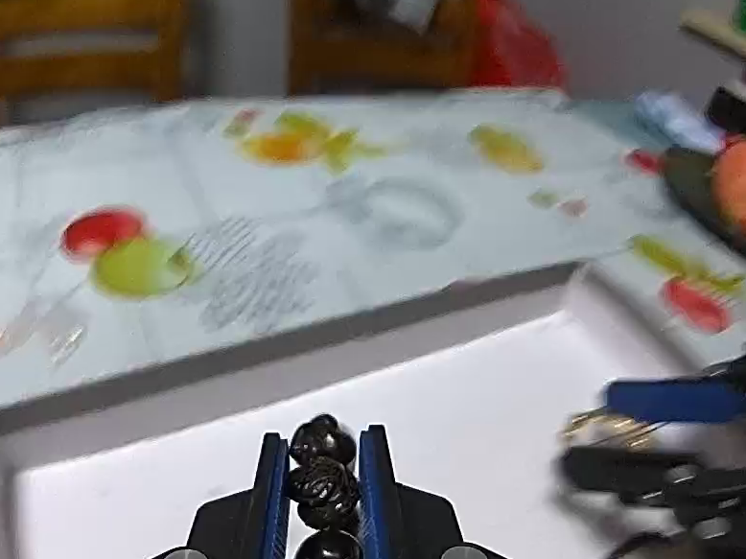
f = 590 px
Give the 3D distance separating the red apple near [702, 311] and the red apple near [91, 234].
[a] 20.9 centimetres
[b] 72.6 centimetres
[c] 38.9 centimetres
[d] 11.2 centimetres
[c]
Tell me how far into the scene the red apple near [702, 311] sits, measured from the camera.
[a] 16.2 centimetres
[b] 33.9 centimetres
[b]
